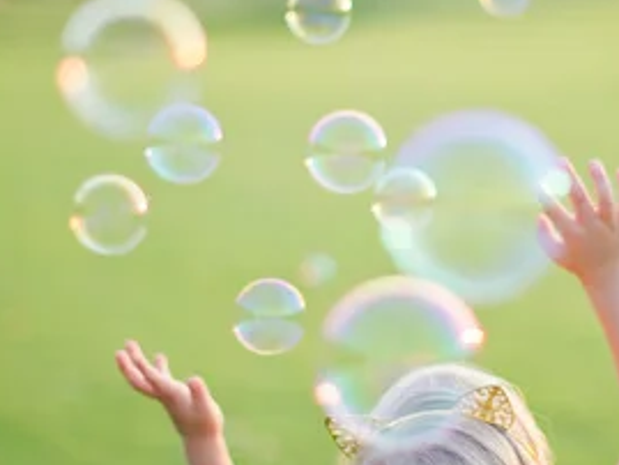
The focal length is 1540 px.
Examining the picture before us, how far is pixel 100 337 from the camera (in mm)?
7055

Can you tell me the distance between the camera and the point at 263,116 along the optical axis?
16.2 meters

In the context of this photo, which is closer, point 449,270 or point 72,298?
point 449,270

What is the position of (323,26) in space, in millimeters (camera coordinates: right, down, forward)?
(40, -614, 4590)

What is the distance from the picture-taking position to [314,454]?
17.3 feet

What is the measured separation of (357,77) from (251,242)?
1097 centimetres

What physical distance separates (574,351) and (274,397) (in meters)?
1.36

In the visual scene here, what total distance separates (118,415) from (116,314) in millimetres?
1783

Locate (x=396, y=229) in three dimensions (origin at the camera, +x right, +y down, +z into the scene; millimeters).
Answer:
(247, -10, 4354)

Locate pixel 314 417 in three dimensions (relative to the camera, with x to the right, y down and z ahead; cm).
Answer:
(2, 68, 570)

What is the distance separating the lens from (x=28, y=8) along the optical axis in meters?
30.6

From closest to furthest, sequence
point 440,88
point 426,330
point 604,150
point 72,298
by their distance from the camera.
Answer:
point 426,330
point 72,298
point 604,150
point 440,88

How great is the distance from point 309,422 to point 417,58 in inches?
684

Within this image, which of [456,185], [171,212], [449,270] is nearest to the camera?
[449,270]

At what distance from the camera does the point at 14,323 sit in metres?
7.31

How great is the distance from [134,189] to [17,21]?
2522 centimetres

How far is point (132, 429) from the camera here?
18.3ft

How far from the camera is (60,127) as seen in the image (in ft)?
51.4

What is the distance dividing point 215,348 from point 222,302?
877 mm

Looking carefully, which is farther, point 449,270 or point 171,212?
point 171,212

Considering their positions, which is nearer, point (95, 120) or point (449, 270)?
point (449, 270)

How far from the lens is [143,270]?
8.56m

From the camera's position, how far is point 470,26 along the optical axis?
2974 centimetres
